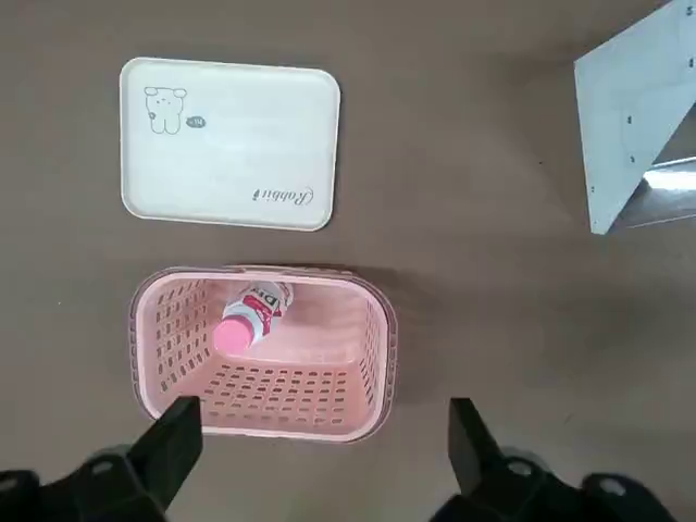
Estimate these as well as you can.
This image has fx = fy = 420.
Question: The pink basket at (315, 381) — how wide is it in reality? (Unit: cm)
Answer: The physical width of the pink basket at (315, 381) comes out to 20.4 centimetres.

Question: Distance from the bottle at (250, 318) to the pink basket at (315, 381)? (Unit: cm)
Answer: The segment joining the pink basket at (315, 381) and the bottle at (250, 318) has a length of 20.9 centimetres.

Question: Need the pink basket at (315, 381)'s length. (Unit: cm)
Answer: The overall length of the pink basket at (315, 381) works out to 29.9 centimetres.

